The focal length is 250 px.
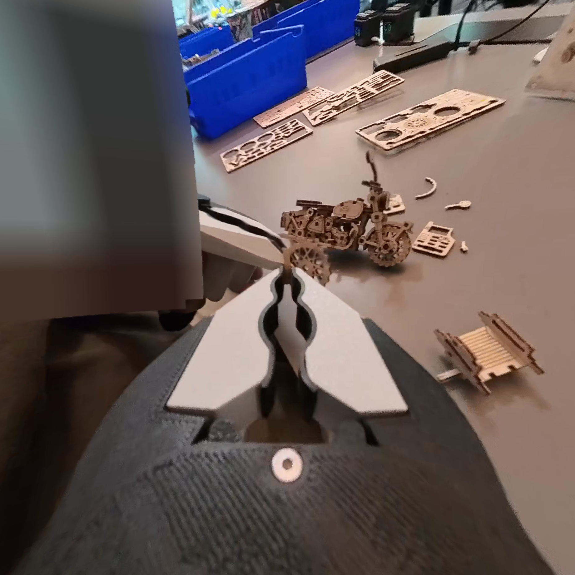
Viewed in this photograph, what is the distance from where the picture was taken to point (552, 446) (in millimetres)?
124

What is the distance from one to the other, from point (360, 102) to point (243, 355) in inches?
20.37

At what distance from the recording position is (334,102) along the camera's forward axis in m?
0.481

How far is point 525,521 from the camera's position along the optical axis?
11.2cm

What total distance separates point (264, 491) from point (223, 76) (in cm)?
66.2

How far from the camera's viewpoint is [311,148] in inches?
16.13

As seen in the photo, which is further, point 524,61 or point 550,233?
point 524,61

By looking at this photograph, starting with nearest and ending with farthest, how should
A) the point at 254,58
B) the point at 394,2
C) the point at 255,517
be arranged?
the point at 255,517 → the point at 254,58 → the point at 394,2

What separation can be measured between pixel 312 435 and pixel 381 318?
97mm

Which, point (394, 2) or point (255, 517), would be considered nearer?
point (255, 517)

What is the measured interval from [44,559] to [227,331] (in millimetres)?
58

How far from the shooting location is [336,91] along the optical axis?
1.758ft

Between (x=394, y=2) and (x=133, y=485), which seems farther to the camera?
(x=394, y=2)

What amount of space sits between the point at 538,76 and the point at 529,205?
0.681 feet

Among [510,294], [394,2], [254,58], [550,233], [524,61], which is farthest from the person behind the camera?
[394,2]

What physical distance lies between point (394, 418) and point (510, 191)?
278 mm

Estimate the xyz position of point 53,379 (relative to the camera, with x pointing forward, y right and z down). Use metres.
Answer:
(0.179, -0.166, 0.067)

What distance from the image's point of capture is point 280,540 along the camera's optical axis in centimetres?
4.0

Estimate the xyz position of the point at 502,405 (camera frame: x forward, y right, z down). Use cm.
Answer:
(14.0, 12.1, 6.7)

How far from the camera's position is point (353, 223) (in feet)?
0.714

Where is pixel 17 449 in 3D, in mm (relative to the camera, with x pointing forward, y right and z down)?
(131, -142, 86)

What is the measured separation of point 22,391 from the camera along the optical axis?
145 millimetres

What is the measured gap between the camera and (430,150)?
1.023 ft
